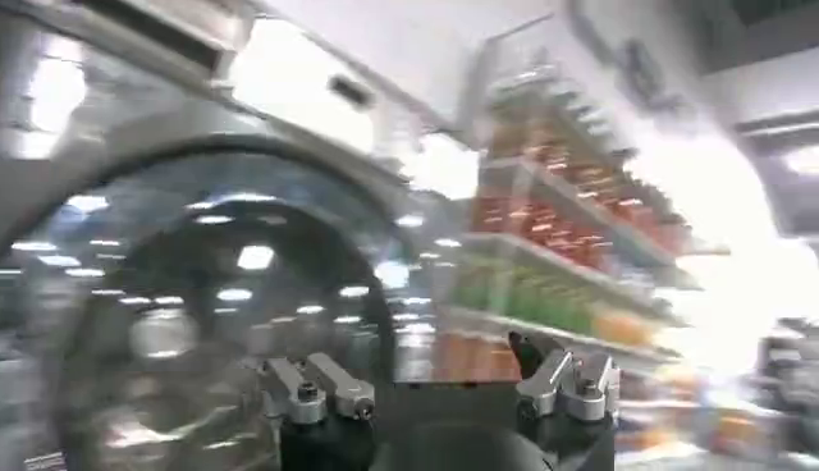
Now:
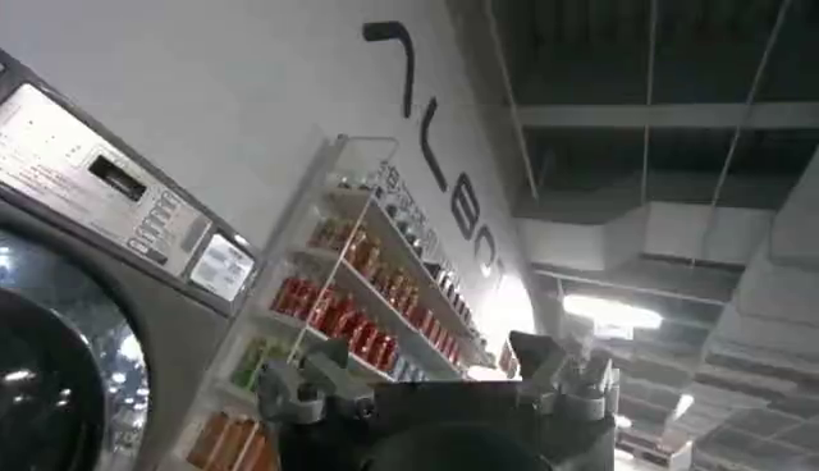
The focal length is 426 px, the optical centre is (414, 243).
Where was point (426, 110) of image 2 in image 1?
out of view
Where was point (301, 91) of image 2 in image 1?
out of view
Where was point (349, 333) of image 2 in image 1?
[548, 238]
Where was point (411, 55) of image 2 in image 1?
out of view
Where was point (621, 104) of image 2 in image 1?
out of view
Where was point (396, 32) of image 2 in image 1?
out of view
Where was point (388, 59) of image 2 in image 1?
out of view
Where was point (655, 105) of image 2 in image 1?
out of view
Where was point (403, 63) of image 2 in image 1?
out of view
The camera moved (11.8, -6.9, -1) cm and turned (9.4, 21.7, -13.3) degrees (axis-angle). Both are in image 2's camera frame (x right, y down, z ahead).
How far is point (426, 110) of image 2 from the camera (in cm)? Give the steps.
Match in image 1: out of view, so can't triangulate
Depth ≈ 294.8 cm
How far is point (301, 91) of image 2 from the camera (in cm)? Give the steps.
Match in image 1: out of view, so can't triangulate
Depth ≈ 193.4 cm
